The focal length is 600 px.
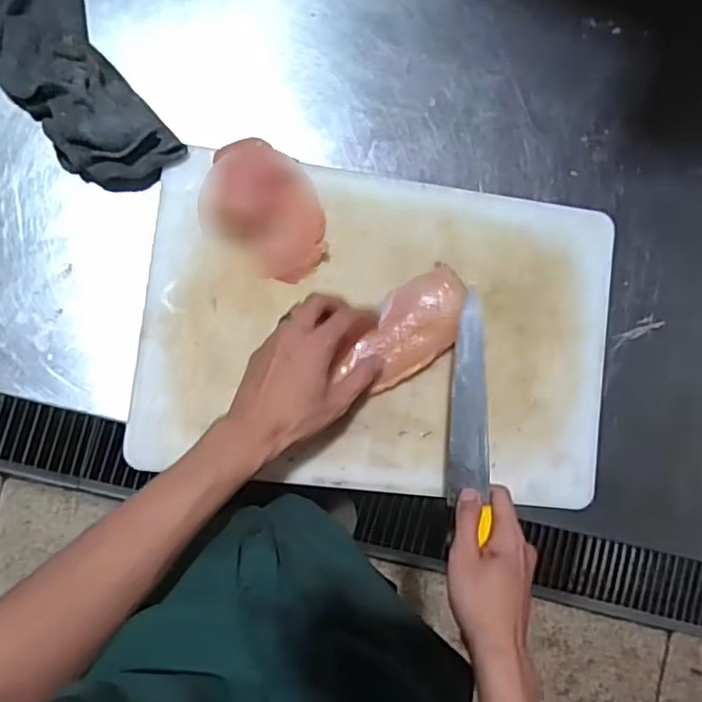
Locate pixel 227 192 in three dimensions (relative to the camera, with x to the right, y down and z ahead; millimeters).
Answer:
(-110, -142, 539)

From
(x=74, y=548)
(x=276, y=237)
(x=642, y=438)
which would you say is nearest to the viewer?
(x=74, y=548)

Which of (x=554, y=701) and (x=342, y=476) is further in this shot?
(x=554, y=701)

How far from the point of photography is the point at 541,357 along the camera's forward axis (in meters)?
0.59

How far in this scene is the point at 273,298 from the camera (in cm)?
55.6

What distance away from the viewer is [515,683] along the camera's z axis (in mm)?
431

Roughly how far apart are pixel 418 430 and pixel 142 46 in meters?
0.45

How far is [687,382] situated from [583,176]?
0.785ft

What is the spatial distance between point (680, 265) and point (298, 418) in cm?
44.7

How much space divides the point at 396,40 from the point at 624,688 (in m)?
1.58

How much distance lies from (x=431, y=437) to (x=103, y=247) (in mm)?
351

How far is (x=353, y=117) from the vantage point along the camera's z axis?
1.955 feet

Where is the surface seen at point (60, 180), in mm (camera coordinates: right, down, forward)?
(-266, -157, 553)

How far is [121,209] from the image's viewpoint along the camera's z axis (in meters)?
0.56

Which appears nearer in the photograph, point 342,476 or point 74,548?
point 74,548

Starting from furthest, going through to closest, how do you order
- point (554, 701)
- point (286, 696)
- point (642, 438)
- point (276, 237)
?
point (554, 701) > point (642, 438) > point (276, 237) > point (286, 696)

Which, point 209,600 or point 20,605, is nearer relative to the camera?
point 20,605

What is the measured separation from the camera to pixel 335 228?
22.36 inches

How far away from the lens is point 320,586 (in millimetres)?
433

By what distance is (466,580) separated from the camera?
18.53 inches

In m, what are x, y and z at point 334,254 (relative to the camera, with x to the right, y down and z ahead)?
(-0.016, -0.091, 0.570)

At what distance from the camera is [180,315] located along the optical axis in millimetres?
545

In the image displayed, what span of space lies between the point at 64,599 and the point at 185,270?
0.968ft
